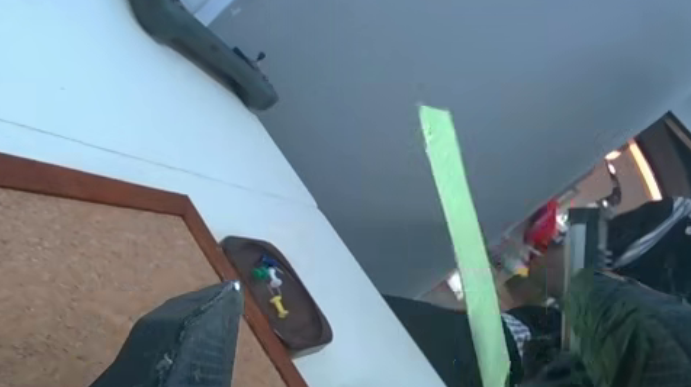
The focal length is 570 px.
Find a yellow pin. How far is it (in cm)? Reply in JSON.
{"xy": [279, 308], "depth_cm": 37.0}
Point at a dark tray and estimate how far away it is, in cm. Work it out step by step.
Pixel: (311, 334)
Edge pixels: (242, 237), (316, 351)
Span in the image = √((316 - 242)² + (351 - 237)²) = 136 px
Actual span ≈ 9.3 cm
Depth = focal length · actual span / span in the image = 570 · 9.3 / 136 = 39.0 cm
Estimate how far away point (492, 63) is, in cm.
83.3
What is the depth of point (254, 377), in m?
0.284
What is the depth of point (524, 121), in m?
0.898
